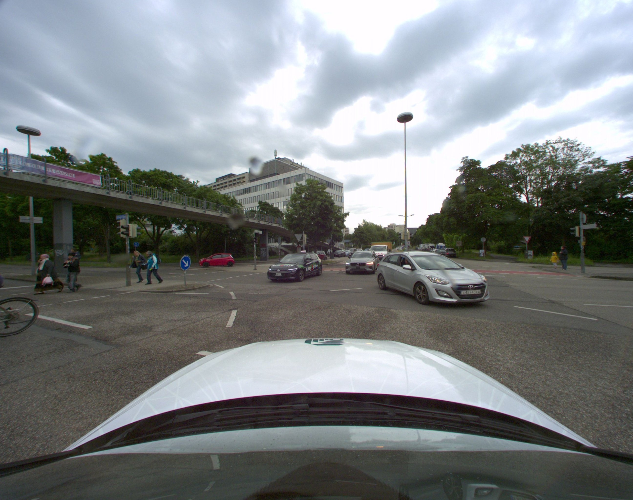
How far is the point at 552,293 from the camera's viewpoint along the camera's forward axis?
7811 mm

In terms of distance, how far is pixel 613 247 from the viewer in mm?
23627

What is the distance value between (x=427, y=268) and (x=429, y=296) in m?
1.03

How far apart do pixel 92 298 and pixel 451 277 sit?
1157 cm

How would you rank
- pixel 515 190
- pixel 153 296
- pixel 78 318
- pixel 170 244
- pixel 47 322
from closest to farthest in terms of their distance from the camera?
pixel 47 322, pixel 78 318, pixel 153 296, pixel 515 190, pixel 170 244

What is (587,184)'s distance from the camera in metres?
25.0

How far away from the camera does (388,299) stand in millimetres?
7147

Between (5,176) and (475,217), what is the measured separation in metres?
42.3

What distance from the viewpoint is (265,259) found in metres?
34.7

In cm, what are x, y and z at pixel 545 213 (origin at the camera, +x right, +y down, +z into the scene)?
(2469, -386, 2598)

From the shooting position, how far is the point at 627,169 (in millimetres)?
21985

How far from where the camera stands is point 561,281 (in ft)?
35.1

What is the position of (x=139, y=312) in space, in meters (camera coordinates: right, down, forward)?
(-4.71, 1.64, 6.14)

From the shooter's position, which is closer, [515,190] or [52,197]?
[52,197]

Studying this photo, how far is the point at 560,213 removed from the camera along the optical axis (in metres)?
25.2

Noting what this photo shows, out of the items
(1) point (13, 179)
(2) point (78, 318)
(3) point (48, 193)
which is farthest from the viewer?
(3) point (48, 193)

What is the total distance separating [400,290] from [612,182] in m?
31.2

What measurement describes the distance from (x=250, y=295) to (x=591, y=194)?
1358 inches

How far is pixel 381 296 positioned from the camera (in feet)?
25.8

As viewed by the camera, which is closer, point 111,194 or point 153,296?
point 153,296

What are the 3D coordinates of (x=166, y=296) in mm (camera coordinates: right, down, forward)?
(-5439, 1656, 8319)

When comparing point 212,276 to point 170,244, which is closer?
point 212,276

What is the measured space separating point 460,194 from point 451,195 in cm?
562
